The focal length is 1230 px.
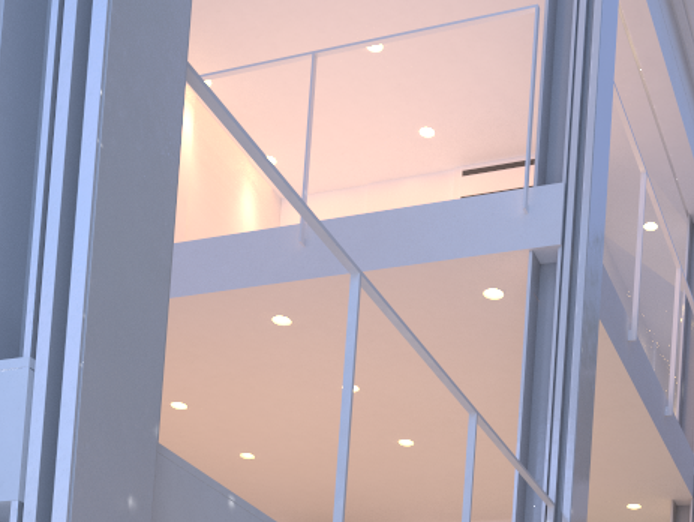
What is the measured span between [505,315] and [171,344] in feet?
3.58

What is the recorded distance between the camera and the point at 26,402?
1.52 metres

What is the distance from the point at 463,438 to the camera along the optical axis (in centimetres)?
469

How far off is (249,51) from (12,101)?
3.37 metres

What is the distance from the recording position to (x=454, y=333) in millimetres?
4018

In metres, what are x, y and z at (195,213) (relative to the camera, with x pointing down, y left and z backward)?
(-0.14, 0.55, -5.20)

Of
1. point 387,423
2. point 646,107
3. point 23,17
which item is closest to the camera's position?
point 23,17

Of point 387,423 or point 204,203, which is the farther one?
point 204,203

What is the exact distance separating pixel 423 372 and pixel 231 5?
137 centimetres

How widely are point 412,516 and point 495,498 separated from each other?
46cm

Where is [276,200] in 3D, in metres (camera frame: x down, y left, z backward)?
(-0.22, 0.28, -5.80)

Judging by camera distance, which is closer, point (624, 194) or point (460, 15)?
point (460, 15)

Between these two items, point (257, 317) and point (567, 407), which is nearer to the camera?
point (567, 407)

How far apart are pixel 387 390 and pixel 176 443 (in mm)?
1027

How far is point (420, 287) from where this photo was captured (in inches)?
150

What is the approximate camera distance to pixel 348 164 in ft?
18.3

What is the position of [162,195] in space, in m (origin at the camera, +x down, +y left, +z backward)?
(-0.07, 0.22, -1.73)

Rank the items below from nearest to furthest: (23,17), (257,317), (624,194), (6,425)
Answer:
(6,425)
(23,17)
(257,317)
(624,194)

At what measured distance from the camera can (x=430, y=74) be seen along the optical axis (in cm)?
507

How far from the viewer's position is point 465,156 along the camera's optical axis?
5.44 meters

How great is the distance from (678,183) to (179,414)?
85.7 inches

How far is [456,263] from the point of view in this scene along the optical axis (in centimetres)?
368

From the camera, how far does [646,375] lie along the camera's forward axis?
4348mm
